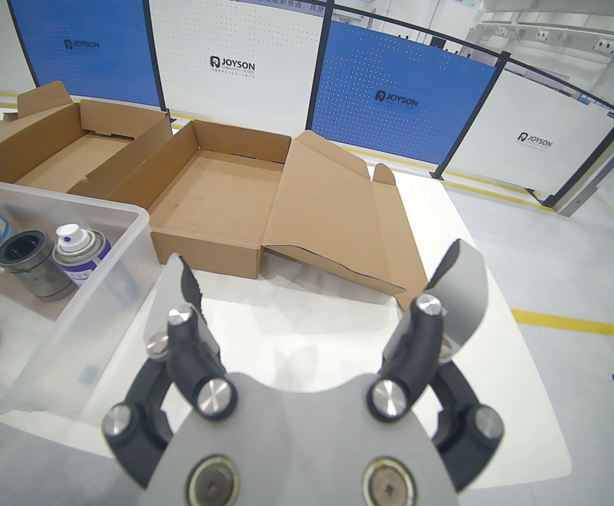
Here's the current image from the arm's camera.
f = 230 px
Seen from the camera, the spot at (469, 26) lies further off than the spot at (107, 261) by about 1887 millimetres.
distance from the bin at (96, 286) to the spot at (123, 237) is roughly 52 millimetres
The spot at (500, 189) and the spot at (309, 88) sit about 2247 millimetres from each other.
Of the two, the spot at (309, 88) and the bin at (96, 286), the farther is the spot at (309, 88).
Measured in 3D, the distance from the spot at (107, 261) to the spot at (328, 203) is 297 millimetres.
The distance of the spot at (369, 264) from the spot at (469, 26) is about 3204 millimetres.
